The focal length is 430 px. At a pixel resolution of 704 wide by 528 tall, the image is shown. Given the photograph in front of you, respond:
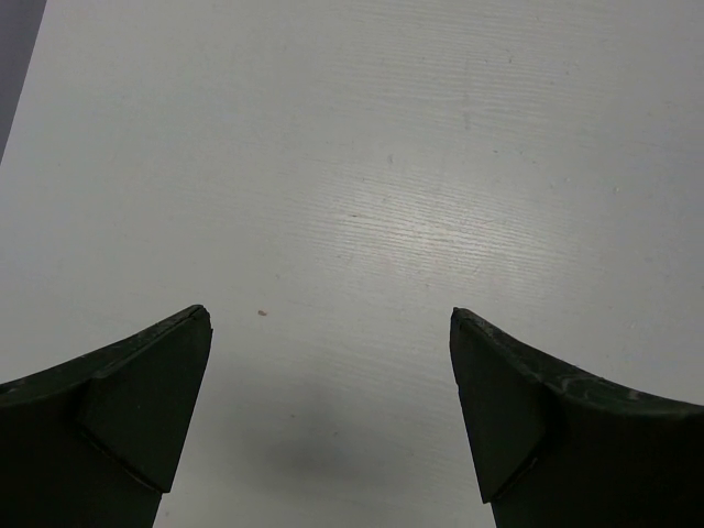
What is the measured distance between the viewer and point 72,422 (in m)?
0.075

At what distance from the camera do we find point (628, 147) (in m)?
0.315

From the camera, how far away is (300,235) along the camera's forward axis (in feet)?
1.086

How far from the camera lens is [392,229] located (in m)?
0.325

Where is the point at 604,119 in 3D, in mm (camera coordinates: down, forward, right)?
(-111, 318, 194)

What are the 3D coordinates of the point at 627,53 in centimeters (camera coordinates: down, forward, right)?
(-16.2, 32.2, 21.4)

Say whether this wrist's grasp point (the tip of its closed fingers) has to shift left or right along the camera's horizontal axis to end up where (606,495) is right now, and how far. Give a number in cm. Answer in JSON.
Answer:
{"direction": "right", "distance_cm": 4.4}

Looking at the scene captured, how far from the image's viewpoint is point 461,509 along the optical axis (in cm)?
30.1

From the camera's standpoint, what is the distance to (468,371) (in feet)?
0.416

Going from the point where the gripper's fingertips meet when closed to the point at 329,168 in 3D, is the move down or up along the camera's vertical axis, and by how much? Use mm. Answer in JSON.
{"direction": "up", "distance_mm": 93}

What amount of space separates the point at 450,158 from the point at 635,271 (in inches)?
6.09

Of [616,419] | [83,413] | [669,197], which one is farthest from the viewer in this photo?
[669,197]

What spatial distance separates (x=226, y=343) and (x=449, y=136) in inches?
9.12

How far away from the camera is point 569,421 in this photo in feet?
0.227

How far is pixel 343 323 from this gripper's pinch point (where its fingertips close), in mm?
174

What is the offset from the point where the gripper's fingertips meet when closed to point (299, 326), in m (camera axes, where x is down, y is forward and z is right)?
(0.027, 0.175, -0.028)

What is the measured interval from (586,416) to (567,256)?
0.279 meters

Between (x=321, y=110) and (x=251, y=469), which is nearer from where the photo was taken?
(x=251, y=469)

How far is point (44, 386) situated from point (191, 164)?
11.61 inches

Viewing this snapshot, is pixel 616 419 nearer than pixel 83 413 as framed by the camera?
Yes

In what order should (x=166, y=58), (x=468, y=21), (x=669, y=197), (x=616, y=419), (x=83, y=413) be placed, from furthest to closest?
(x=166, y=58)
(x=468, y=21)
(x=669, y=197)
(x=83, y=413)
(x=616, y=419)

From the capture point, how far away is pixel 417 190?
326mm

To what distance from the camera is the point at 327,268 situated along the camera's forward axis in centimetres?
32.7

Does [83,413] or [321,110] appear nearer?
[83,413]

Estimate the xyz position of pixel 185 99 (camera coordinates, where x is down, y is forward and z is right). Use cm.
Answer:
(-13.8, 35.2, -13.0)

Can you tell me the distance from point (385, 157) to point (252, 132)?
0.108 metres

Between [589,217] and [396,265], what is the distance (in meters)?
0.144
